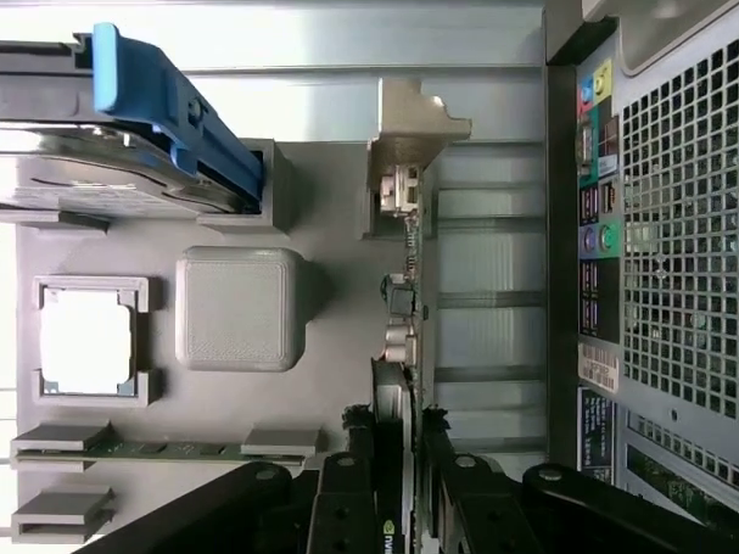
Are the camera and the spot at (x=363, y=85) separated by more than 40 centimetres?
A) Yes
B) No
-> B
I'm trying to figure out if the spot at (x=177, y=59) or the spot at (x=74, y=458) is closer to the camera. Which?
A) the spot at (x=177, y=59)
B) the spot at (x=74, y=458)
-> B
Work out how far the spot at (x=95, y=398) is from the camera's viewpoint.
A) 15.3 centimetres
B) 23.2 centimetres
-> B
Find the depth of the spot at (x=22, y=207).
A) 19.6 centimetres
B) 11.8 centimetres
C) 7.2 centimetres
-> A
What distance is the spot at (x=294, y=78) from the camera at?
A) 25.4 centimetres
B) 46.8 centimetres
-> A
Need depth of the spot at (x=336, y=281) from the camera.
A) 12.8 centimetres
B) 24.9 centimetres
-> B
From the spot at (x=294, y=78), how far is the spot at (x=22, y=207)?
A) 9.1 centimetres
B) 3.8 centimetres
C) 5.9 centimetres
D) 14.1 centimetres
-> D
Find the distance between the spot at (x=363, y=85) and the spot at (x=336, y=281).
A) 10.4 centimetres
B) 5.1 centimetres
-> A
